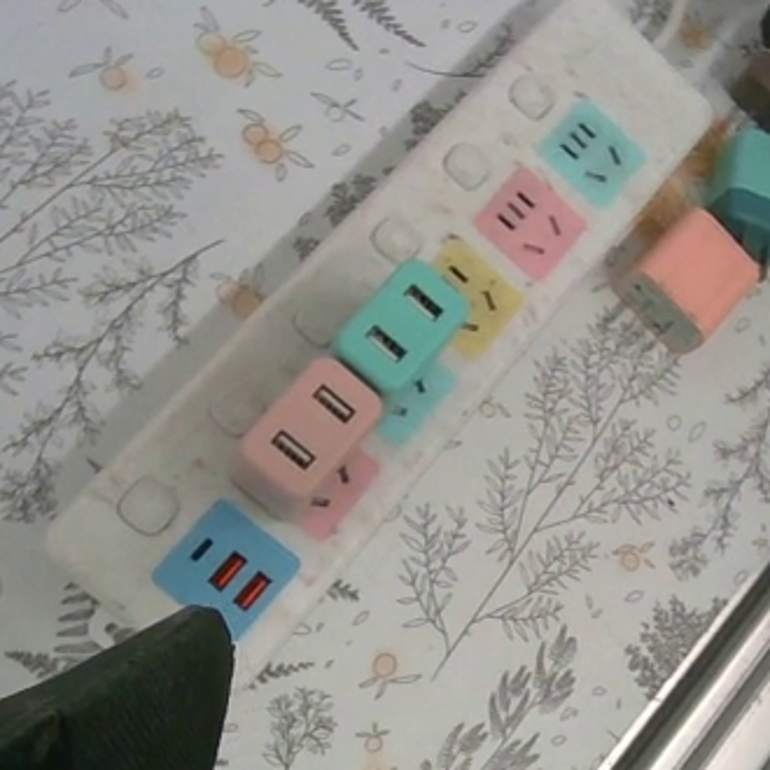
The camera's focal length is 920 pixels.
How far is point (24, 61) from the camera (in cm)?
31.9
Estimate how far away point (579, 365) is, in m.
0.37
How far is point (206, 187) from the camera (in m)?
0.33
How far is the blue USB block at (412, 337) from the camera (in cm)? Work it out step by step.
Physical size ≈ 2.5 cm
Endpoints: (371, 300), (435, 358)
Size in the image = √((435 − 371)² + (358 − 300)²) = 86 px
Distance = focal length × physical size / size in the image = 920 × 2.5 / 86 = 26.7 cm
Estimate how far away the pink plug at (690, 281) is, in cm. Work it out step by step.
Physical size ≈ 4.9 cm
Endpoints: (649, 323), (734, 238)
Size in the image = √((734 − 649)² + (323 − 238)²) = 120 px
Distance = focal length × physical size / size in the image = 920 × 4.9 / 120 = 37.6 cm
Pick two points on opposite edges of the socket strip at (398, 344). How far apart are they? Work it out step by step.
Physical size ≈ 7.6 cm
Endpoints: (308, 258), (470, 414)
Size in the image = √((470 − 308)² + (414 − 258)²) = 225 px
